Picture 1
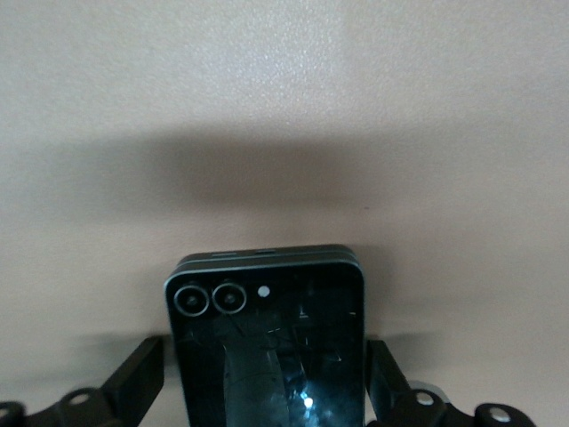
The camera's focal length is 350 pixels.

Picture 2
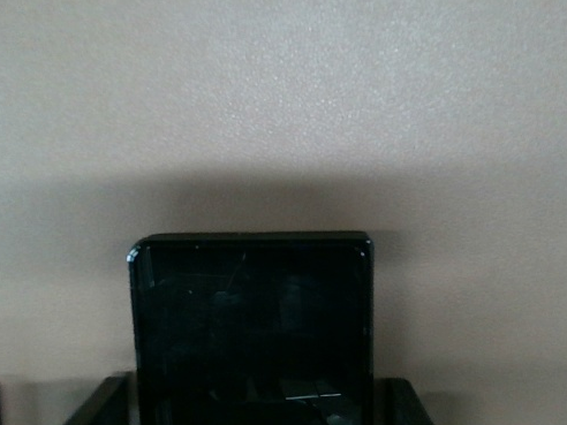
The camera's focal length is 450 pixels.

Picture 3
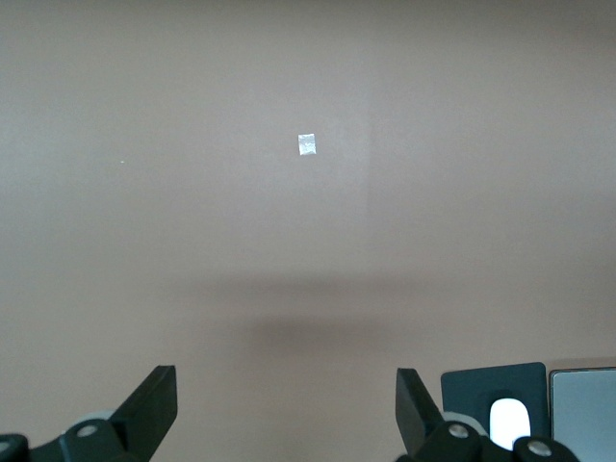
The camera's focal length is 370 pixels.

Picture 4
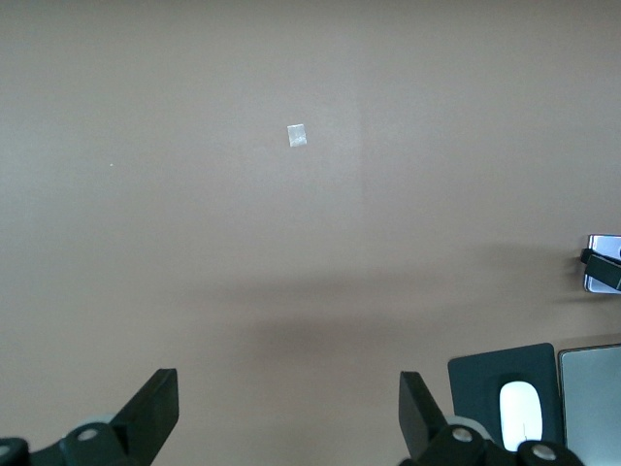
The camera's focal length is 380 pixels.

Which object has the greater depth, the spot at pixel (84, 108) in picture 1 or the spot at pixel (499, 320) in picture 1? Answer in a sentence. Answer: That would be the spot at pixel (499, 320) in picture 1.
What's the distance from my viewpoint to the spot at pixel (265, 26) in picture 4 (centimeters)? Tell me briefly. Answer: 52.7 centimetres from the camera.
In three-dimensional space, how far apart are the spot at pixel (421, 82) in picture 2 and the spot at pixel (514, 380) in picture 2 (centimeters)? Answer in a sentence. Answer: I'd say 9.6 centimetres.
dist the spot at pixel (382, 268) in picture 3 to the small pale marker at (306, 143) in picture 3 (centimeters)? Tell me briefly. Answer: Roughly 21.7 centimetres.
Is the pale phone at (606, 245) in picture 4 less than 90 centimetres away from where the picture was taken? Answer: yep
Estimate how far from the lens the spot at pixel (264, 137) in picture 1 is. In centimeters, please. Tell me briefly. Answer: Close to 11.9 centimetres.
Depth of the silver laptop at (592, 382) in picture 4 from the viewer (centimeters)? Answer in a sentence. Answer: It's 56.1 centimetres away.
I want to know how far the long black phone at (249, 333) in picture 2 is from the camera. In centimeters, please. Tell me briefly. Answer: Approximately 12.7 centimetres.
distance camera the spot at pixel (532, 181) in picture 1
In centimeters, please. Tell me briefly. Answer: About 12.9 centimetres.
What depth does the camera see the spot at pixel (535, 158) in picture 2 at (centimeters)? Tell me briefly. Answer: Roughly 12.7 centimetres from the viewpoint.
